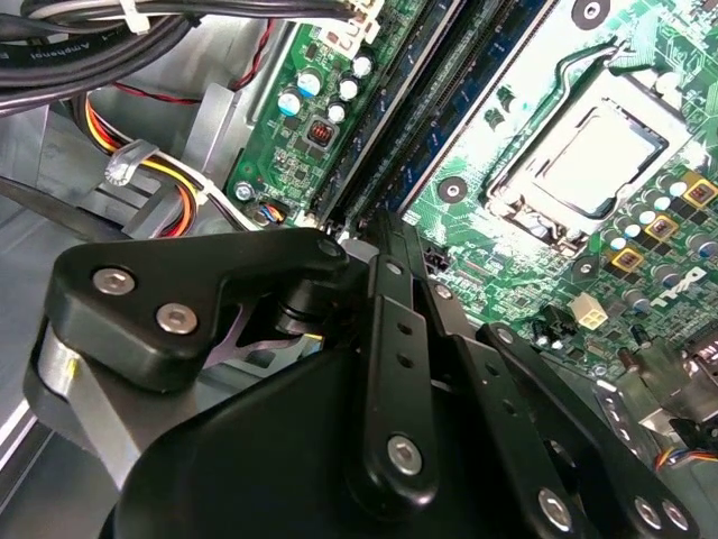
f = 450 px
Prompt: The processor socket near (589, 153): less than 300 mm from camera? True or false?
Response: True.

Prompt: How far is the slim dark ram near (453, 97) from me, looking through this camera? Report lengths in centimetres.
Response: Approx. 15.6 cm.

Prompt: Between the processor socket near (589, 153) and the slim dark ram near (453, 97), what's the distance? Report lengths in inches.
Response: Approx. 2.3 in.

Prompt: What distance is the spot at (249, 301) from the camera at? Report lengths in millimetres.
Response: Approx. 97 mm.

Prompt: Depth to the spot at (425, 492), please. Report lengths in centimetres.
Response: Approx. 6.0 cm.

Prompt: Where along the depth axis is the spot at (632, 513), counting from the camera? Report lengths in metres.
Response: Approx. 0.073 m.

